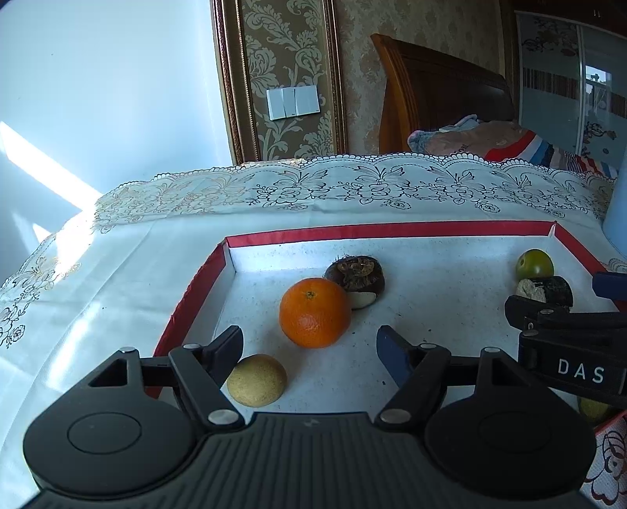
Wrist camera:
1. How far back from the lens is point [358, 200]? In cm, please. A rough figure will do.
Approx. 35 centimeters.
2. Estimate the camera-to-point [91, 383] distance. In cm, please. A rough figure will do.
Approx. 7 centimeters.
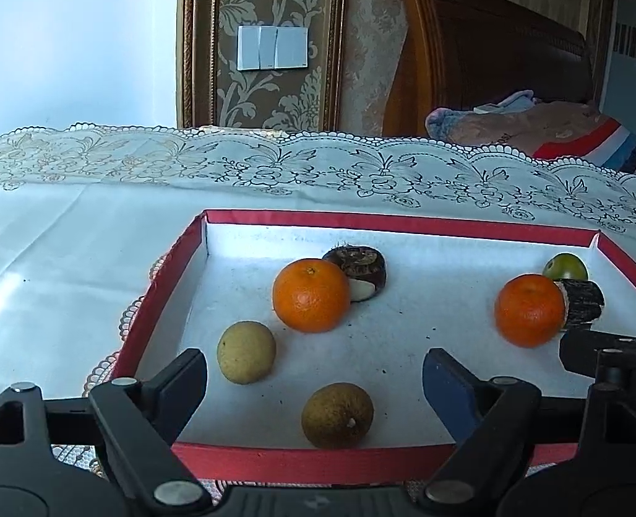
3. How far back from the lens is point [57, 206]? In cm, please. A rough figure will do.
Approx. 37 centimeters.
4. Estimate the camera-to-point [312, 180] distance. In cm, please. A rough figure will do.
Approx. 47 centimeters.
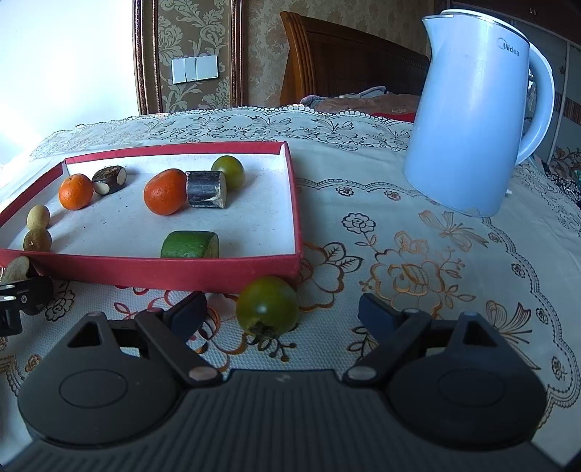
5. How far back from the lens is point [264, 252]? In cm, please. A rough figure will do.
Approx. 20 centimeters.
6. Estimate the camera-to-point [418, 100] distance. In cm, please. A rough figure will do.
Approx. 143 centimeters.
